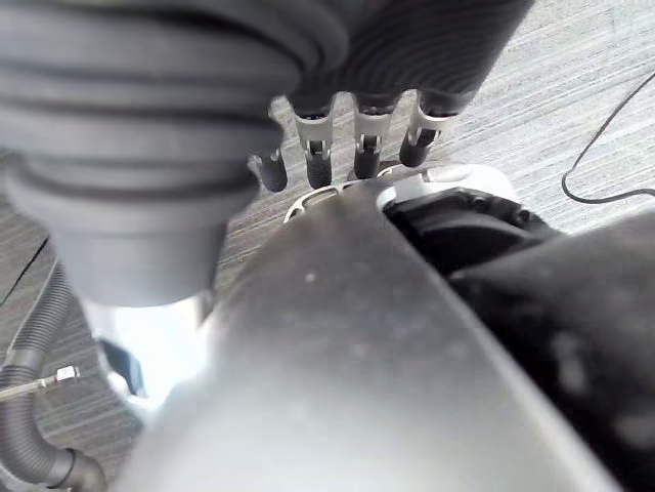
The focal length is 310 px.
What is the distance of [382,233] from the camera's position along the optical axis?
78mm

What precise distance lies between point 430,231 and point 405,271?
7.3 centimetres

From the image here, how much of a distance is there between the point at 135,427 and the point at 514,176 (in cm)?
107.7

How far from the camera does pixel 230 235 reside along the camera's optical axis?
2.234 ft

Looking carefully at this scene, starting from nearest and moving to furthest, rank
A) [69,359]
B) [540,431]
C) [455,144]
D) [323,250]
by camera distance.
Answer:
1. [540,431]
2. [323,250]
3. [455,144]
4. [69,359]

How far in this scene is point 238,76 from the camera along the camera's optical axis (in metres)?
0.036

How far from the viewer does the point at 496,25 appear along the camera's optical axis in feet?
0.200

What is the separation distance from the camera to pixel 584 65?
57.7 centimetres

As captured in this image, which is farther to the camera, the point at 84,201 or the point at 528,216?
the point at 528,216

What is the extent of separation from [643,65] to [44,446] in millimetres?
1180

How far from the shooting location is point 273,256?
3.35 inches

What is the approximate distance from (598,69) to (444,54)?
785mm

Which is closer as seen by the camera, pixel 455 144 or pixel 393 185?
pixel 393 185

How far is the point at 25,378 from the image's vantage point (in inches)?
14.99

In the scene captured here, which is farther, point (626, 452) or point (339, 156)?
point (339, 156)

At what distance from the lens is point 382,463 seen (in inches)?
1.31

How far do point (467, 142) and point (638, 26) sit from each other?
15.02 inches

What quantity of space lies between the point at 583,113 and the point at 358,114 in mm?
720

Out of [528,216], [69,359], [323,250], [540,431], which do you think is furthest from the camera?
[69,359]

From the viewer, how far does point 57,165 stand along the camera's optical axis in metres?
0.034

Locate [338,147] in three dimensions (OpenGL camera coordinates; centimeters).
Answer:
(3.8, 22.5, -62.7)

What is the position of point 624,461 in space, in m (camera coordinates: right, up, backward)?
(0.037, -0.025, -0.036)

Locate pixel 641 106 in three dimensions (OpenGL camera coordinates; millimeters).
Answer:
(630, 298, -587)
